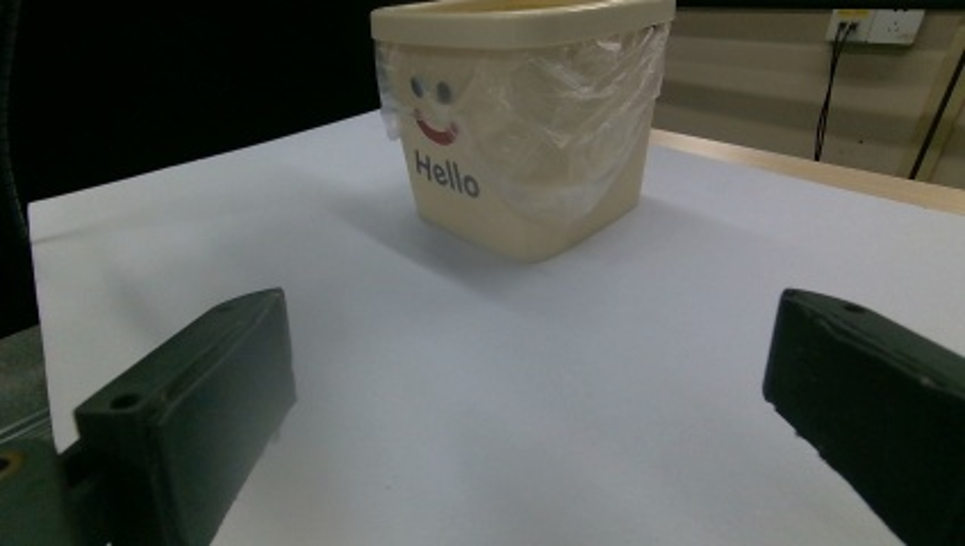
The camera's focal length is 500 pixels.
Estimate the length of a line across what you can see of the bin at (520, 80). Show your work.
Actual size ≈ 18.5 cm
Edges: (388, 130), (649, 130)
Apparent size = 649 − 388 = 261 px
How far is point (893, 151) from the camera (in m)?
1.211
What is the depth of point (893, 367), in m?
0.066
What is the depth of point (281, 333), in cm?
8.3
